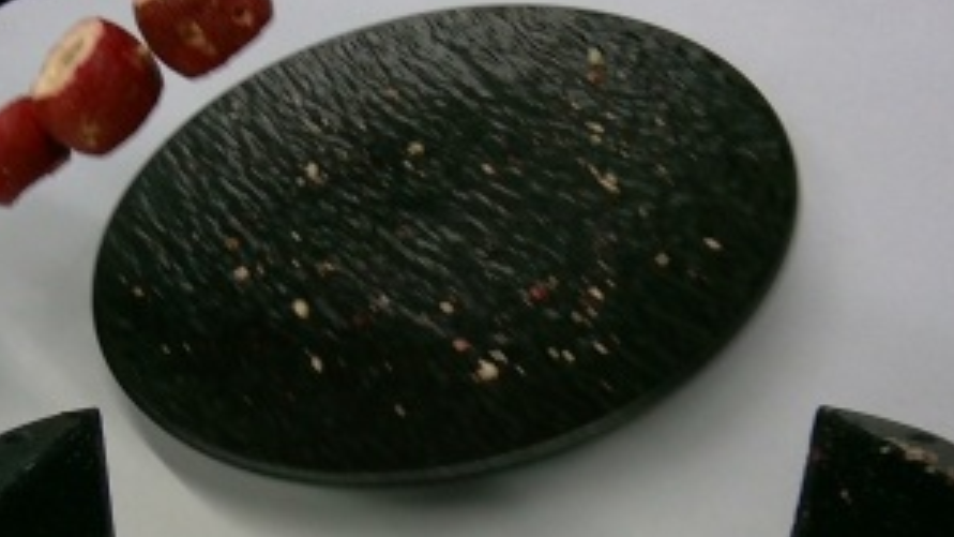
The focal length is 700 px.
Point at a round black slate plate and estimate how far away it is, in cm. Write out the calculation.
Pixel: (444, 245)
Endpoints: (98, 321), (791, 167)
Span in pixels = sqrt((791 - 98)^2 + (321 - 167)^2) = 710 px
True span ≈ 19.7 cm
Distance = focal length * true span / span in pixels = 700 * 19.7 / 710 = 19.4 cm
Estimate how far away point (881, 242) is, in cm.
18.9
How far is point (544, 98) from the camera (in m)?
0.239
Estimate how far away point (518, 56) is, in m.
0.252
